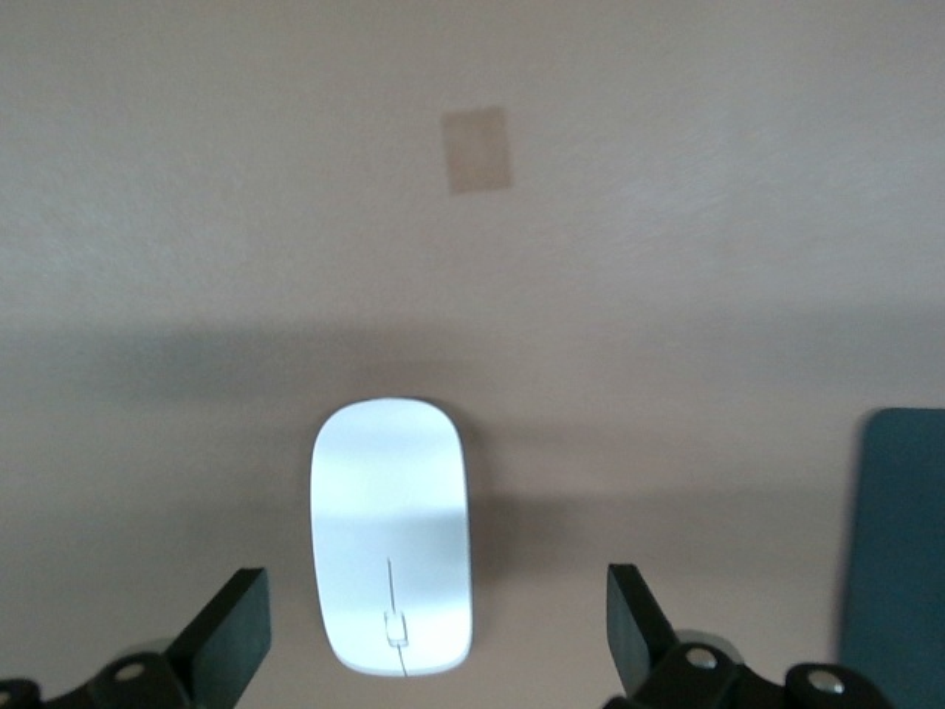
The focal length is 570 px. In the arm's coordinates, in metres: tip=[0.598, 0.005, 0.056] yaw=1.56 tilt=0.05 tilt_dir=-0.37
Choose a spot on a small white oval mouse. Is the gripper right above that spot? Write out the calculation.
Small white oval mouse: at (389, 471)
Going straight down, the gripper lands at: (451, 510)
Gap right in the image ≈ -0.023 m
Gap up in the image ≈ 0.015 m
Image right, in the arm's axes = (cos(yaw), sin(yaw)) = (cos(1.56), sin(1.56)) = (0.011, 1.000)
Image up, in the arm's axes = (-sin(yaw), cos(yaw)) = (-1.000, 0.011)
Move = gap right × image right + gap up × image up = -0.023 × (0.011, 1.000) + 0.015 × (-1.000, 0.011) = (-0.015, -0.023) m
Target = tip + move = (0.598, 0.005) + (-0.015, -0.023) = (0.583, -0.018) m
Length of the move = √((-0.015)² + (-0.023)²) = 0.027 m
Lined up (within 0.02 m)? 0.027 ≥ 0.02, so no
